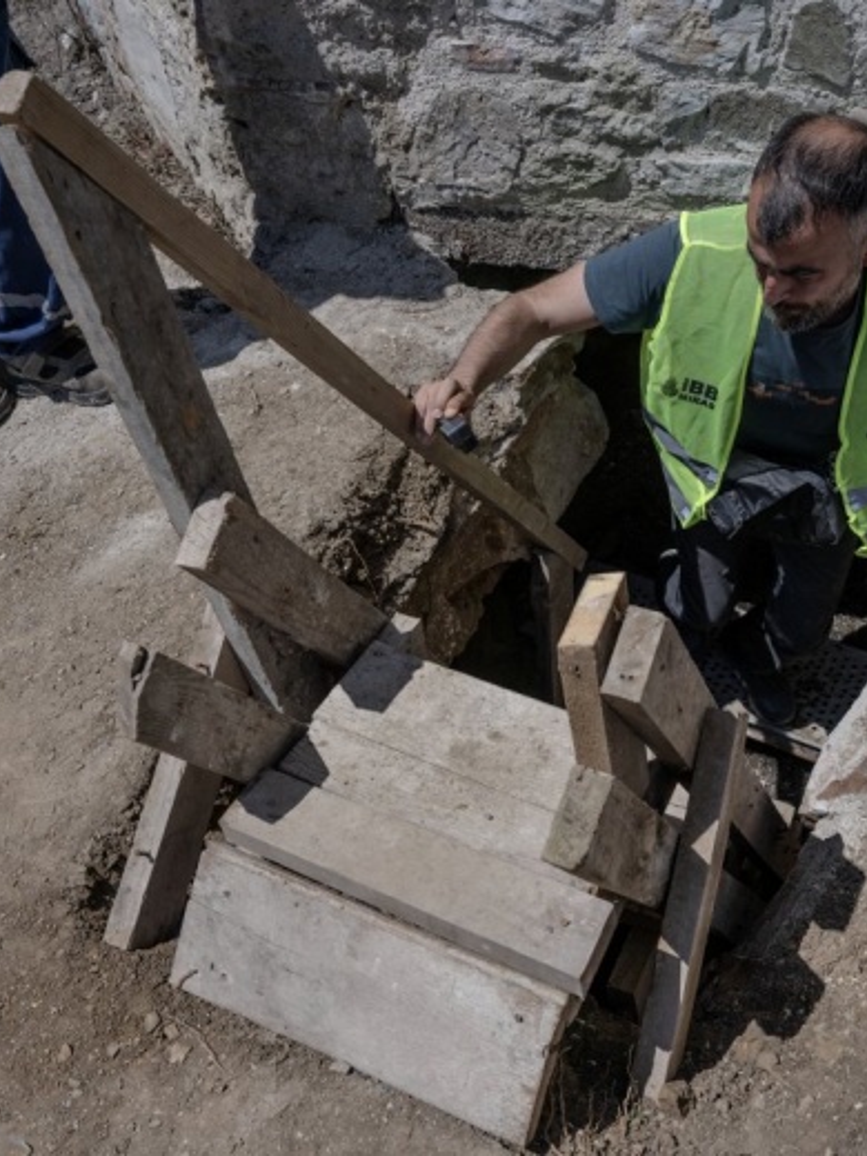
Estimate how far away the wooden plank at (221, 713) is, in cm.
202.9
